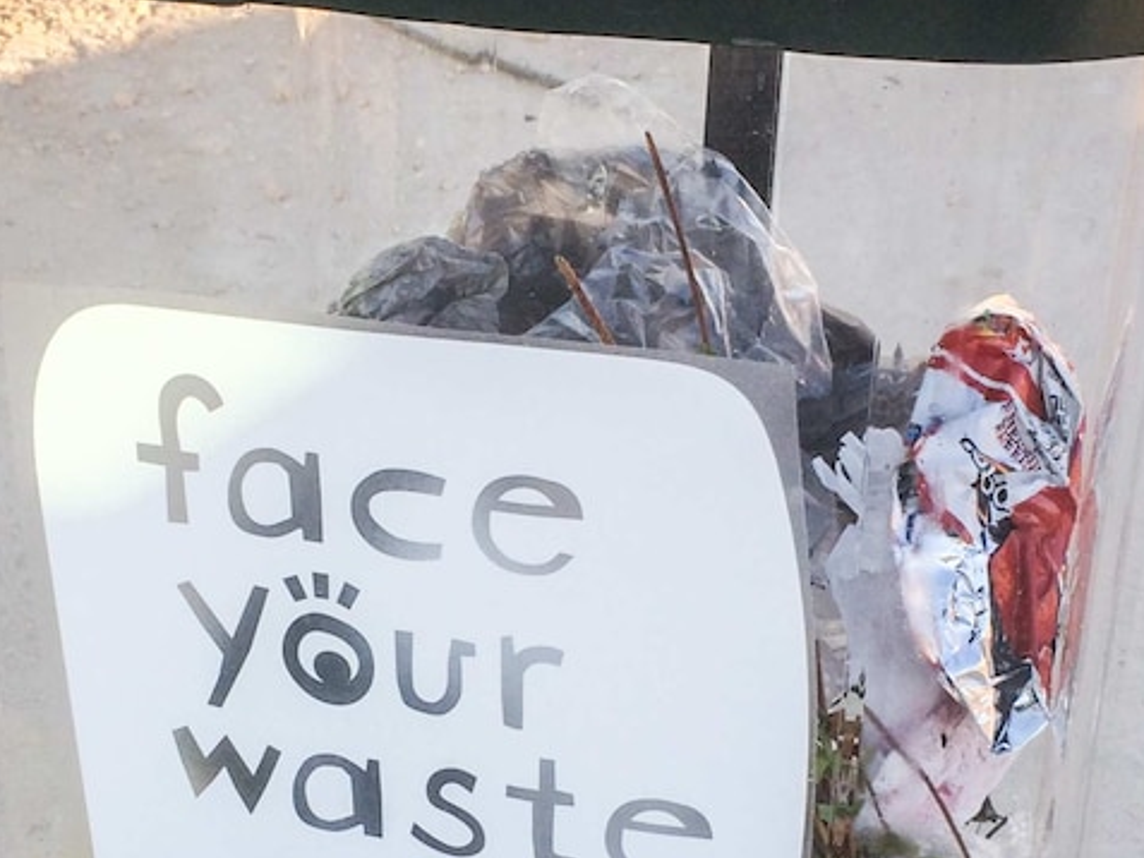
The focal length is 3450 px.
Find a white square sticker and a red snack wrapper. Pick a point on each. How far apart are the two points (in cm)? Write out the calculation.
White square sticker: at (440, 691), depth ≈ 136.2 cm
Red snack wrapper: at (991, 514), depth ≈ 136.6 cm
Difference in the image plane ≈ 22.9 cm
Depth difference = 136.6 − 136.2 = 0.4 cm
Distance = √(difference in the image plane² + depth difference²) = √(22.9² + 0.4²) = 22.9 cm
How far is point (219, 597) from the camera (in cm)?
137.7
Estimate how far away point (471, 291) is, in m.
1.441
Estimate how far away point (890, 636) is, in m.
1.397
